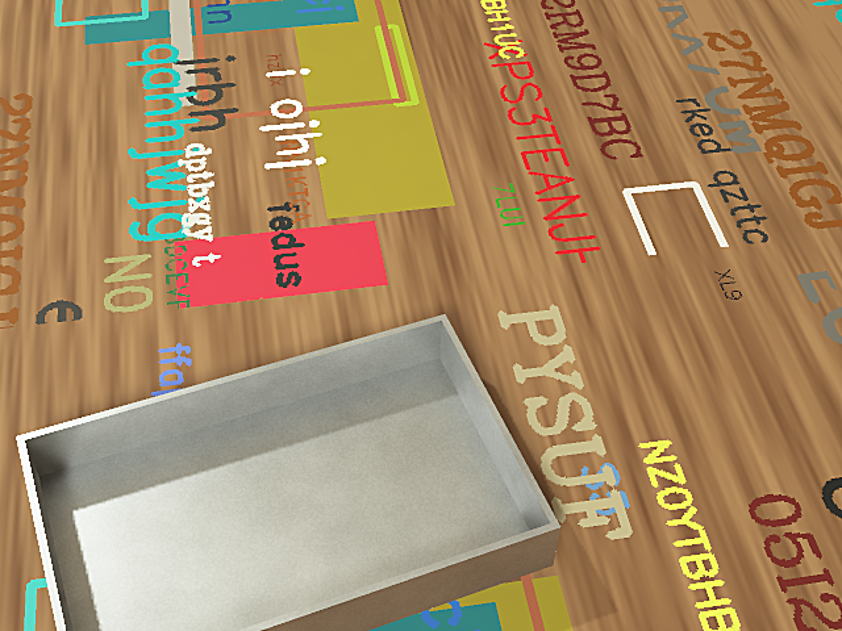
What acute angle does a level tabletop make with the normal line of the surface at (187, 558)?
Around 90 degrees
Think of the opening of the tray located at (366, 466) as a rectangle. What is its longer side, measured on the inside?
Around 0.137 m
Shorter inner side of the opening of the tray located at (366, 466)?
Around 0.084 m
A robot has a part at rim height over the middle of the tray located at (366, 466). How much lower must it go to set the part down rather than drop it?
Around 0.020 m
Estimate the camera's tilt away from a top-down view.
Around 41 degrees
